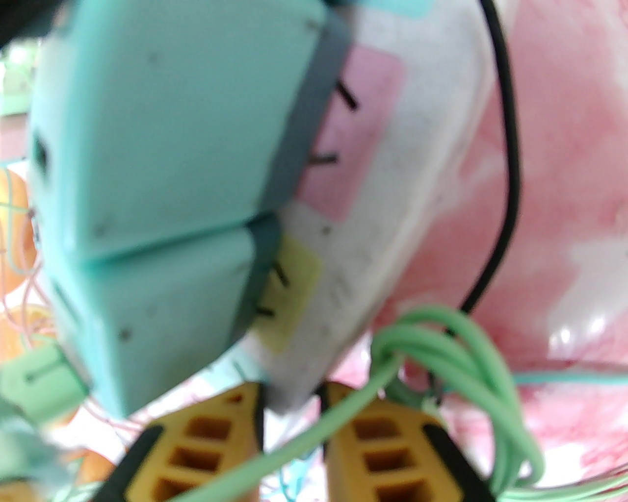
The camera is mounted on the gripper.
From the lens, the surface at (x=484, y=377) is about 46 mm away.
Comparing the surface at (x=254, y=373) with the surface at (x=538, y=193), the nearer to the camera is the surface at (x=538, y=193).
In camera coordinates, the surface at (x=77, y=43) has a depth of 21 mm.
